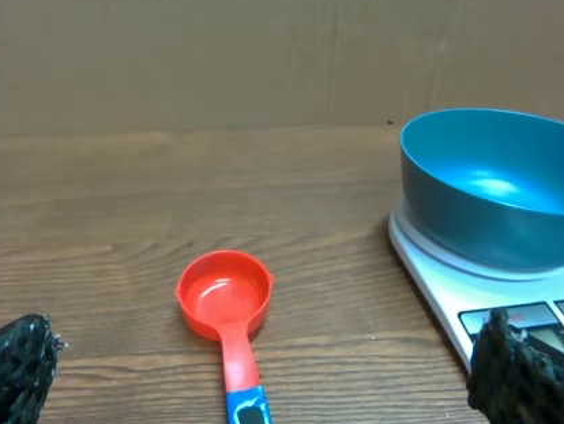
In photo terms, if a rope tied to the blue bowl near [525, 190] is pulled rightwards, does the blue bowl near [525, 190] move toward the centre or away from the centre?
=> Away from the centre
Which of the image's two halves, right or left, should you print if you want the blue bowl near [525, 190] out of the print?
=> Left
